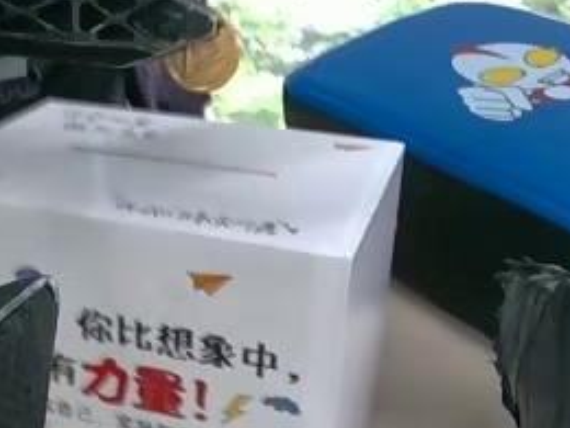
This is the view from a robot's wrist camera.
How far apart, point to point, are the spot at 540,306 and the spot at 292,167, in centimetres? 23.3
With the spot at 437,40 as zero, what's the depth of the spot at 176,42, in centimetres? -28.9
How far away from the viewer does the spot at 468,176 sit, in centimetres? 44.8
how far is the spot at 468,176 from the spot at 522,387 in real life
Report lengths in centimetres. 35.8
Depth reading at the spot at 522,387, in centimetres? 9.8
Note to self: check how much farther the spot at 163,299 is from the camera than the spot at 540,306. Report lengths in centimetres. 18.2
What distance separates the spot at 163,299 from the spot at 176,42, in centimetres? 8.1
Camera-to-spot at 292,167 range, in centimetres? 32.7
